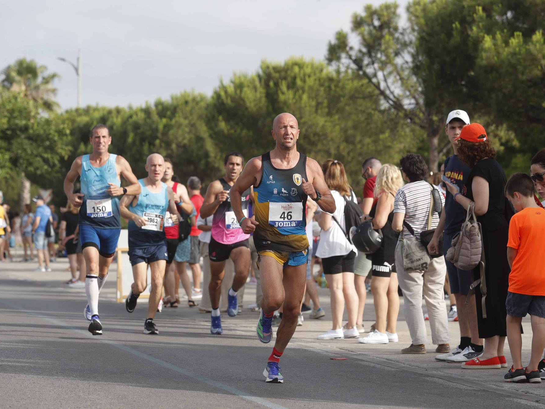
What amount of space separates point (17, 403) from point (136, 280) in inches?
303

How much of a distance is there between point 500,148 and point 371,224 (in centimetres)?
5384

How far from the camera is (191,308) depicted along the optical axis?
83.6 ft

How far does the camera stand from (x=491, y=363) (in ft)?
46.6

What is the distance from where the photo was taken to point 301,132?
76.6 metres

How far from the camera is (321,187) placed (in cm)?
1292

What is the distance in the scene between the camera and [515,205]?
504 inches

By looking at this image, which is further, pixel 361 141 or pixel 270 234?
pixel 361 141

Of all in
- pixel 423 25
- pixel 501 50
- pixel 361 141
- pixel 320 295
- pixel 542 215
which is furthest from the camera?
pixel 361 141

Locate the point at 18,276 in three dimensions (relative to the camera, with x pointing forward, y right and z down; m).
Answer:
(39.91, -6.76, 1.93)

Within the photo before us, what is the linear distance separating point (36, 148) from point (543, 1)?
32.9 m

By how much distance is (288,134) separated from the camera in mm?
12585

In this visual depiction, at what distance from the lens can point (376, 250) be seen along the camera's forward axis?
56.5ft

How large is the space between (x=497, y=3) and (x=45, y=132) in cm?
2934

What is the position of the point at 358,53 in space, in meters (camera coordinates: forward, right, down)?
(66.80, 3.86, -6.72)

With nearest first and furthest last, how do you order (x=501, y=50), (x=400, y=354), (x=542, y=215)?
(x=542, y=215) → (x=400, y=354) → (x=501, y=50)

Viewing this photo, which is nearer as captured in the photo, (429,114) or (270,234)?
(270,234)

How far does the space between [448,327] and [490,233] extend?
691 centimetres

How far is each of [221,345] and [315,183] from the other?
4548 millimetres

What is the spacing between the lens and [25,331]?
18.6 metres

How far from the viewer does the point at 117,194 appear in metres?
17.7

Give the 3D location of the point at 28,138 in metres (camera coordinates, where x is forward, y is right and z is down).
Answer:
(71.11, -11.59, -3.13)

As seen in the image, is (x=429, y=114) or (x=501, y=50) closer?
(x=501, y=50)
